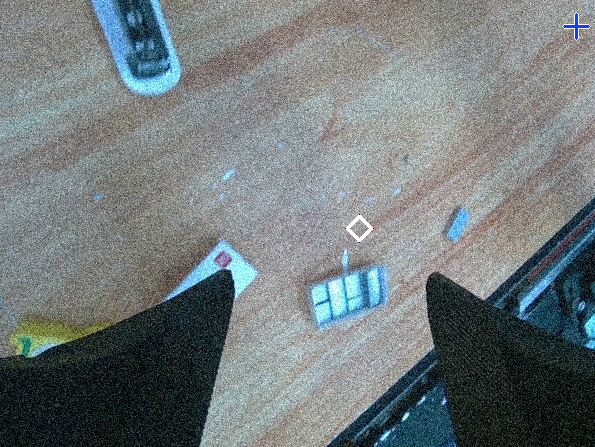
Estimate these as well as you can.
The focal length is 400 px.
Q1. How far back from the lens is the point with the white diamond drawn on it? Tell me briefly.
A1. Looks like 0.288 m.

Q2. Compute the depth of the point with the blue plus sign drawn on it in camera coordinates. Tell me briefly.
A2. Its depth is about 0.352 m.

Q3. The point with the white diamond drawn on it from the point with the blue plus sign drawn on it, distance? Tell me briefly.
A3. Around 0.291 m, point to point.

